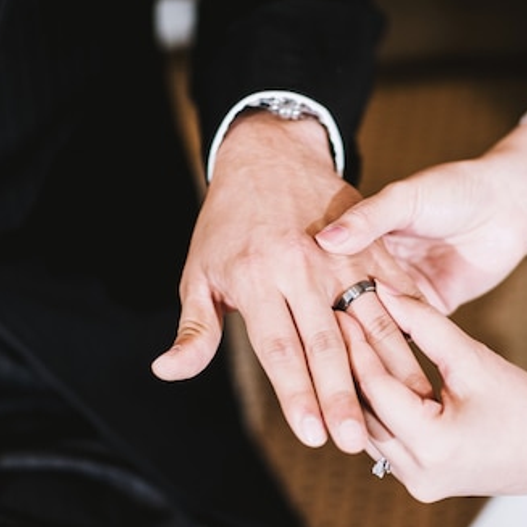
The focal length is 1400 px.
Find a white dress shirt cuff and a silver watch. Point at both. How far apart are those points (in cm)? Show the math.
White dress shirt cuff: at (281, 95), depth ≈ 77.4 cm
Silver watch: at (284, 107), depth ≈ 77.9 cm
Difference in the image plane ≈ 0.6 cm
Depth difference = 77.9 − 77.4 = 0.5 cm
Distance = √(difference in the image plane² + depth difference²) = √(0.6² + 0.5²) = 0.8 cm
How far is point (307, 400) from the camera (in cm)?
65.3
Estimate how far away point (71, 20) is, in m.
0.793
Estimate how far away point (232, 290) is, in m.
0.703
